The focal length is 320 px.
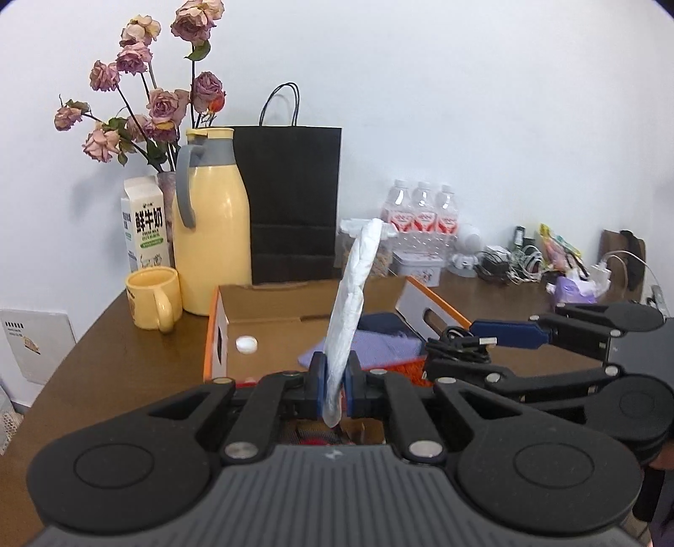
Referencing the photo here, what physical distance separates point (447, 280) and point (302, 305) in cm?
40.3

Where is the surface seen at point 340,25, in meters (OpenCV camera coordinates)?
(0.013, -0.597, 0.556)

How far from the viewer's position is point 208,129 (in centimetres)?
42.1

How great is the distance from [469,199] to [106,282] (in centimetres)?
101.8

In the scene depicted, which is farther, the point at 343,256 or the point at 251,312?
the point at 343,256

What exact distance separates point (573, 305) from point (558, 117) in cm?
91.2

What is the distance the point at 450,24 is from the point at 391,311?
2.448 feet

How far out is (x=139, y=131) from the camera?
49.6 centimetres

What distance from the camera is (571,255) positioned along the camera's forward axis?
79.9 cm

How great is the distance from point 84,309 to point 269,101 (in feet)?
2.58

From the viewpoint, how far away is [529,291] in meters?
0.70

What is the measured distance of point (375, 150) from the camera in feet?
2.28

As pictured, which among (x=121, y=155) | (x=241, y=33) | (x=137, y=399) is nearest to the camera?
(x=137, y=399)

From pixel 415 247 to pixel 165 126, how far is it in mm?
601

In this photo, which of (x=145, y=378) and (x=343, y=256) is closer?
(x=145, y=378)

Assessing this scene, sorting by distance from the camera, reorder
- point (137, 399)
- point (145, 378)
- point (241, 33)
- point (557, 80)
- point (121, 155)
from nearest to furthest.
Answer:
point (137, 399) → point (145, 378) → point (121, 155) → point (241, 33) → point (557, 80)

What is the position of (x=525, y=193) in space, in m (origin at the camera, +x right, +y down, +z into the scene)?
(0.566, -0.260, 0.786)

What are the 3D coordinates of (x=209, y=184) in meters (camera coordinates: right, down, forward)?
(-0.193, -0.150, 0.445)

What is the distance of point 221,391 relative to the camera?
0.283ft

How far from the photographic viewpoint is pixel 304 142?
1.857 feet

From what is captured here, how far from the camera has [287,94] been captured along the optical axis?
2.016 feet

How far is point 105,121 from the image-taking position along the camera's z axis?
1.803 ft
